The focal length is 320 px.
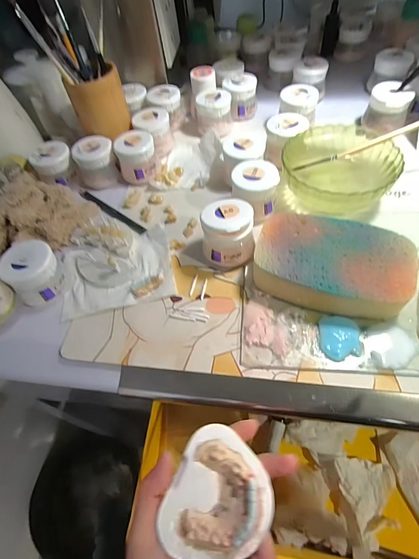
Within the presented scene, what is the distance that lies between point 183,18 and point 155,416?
679 millimetres

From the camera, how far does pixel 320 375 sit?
26.0cm

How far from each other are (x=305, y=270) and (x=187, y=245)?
138mm

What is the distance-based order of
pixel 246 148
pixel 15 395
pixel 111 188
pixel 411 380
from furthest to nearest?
pixel 15 395 > pixel 111 188 > pixel 246 148 > pixel 411 380

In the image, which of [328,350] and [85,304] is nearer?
[328,350]

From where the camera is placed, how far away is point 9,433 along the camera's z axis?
67.6 cm

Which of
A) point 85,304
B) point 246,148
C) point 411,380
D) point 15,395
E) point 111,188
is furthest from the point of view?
point 15,395

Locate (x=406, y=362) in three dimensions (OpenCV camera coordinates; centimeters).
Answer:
(16.0, 6.7, 25.7)

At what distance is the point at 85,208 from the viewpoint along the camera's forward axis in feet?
1.30

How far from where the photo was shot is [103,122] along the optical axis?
1.354ft

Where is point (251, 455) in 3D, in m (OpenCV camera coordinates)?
(0.030, 0.126, 0.227)

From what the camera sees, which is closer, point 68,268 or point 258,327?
point 258,327

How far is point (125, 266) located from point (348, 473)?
346 millimetres

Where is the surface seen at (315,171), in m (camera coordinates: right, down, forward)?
(0.127, -0.129, 0.378)

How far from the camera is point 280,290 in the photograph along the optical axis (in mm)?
292

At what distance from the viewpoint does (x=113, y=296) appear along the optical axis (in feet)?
1.07

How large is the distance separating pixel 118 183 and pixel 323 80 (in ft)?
1.14

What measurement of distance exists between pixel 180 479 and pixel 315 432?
0.774 ft

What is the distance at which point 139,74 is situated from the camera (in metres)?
0.52

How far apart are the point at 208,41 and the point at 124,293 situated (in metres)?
0.54

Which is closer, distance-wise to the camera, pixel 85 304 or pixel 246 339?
pixel 246 339

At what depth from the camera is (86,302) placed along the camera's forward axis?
0.33 m

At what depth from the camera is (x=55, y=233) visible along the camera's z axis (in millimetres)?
358
